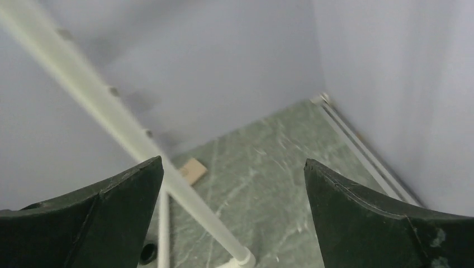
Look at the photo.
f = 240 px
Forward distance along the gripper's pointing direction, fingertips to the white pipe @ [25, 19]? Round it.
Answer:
approximately 3 in
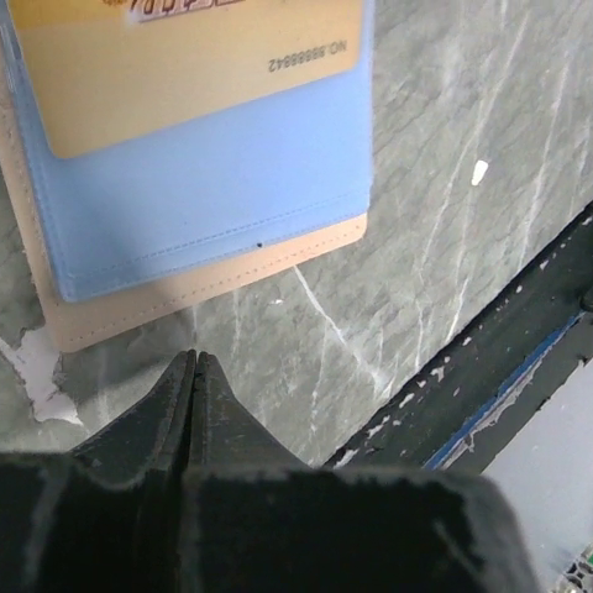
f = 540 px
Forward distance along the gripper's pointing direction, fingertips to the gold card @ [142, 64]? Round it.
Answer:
approximately 1 in
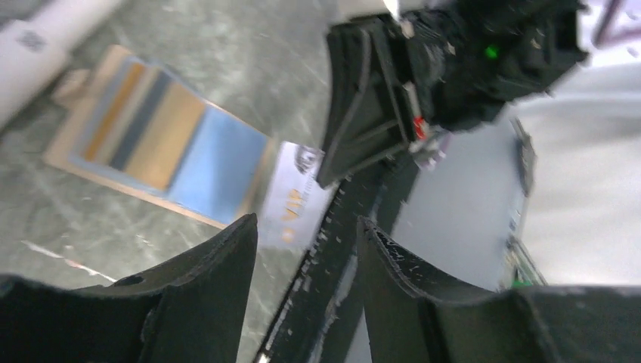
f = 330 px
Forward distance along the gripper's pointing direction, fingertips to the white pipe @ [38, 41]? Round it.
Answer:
approximately 4 in
